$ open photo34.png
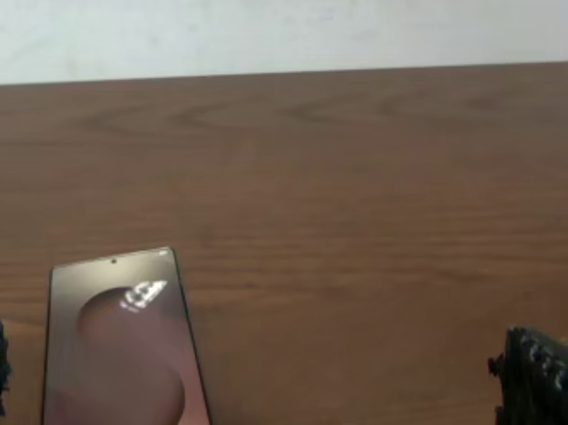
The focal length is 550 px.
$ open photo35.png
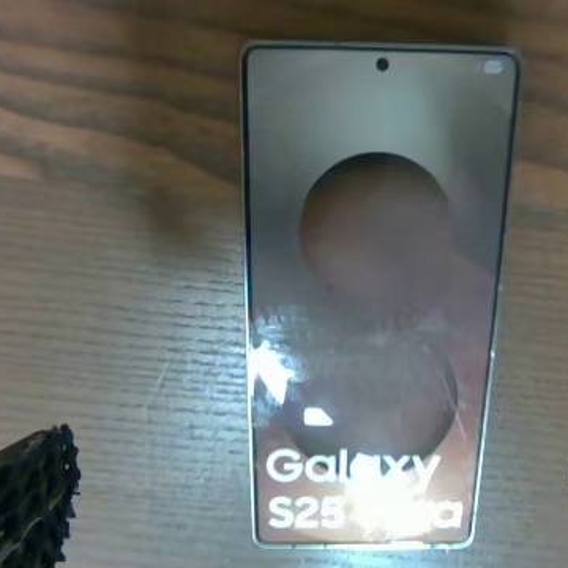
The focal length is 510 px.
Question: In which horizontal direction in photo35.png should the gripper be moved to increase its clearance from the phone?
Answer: left

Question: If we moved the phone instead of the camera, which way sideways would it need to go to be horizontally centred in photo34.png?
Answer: right

